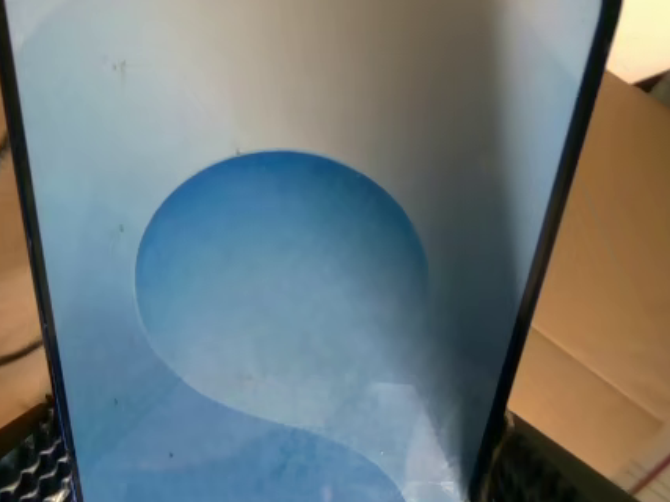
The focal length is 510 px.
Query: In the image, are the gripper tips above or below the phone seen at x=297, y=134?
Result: Below.
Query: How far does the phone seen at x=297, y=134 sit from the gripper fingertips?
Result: About 2.2 in.
